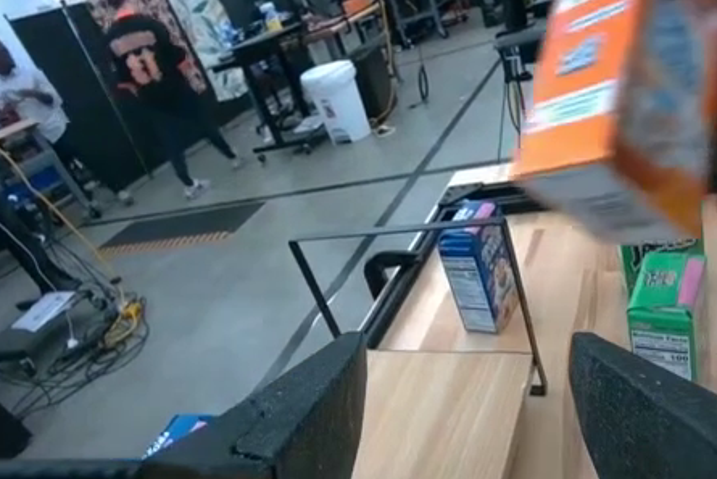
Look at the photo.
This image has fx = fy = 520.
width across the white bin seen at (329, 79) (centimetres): 37.5
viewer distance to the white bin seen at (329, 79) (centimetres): 414.5
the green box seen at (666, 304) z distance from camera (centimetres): 33.7
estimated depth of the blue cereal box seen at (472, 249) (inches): 19.5
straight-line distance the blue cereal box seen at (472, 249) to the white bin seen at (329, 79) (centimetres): 400.2
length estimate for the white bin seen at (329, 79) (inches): 24.6
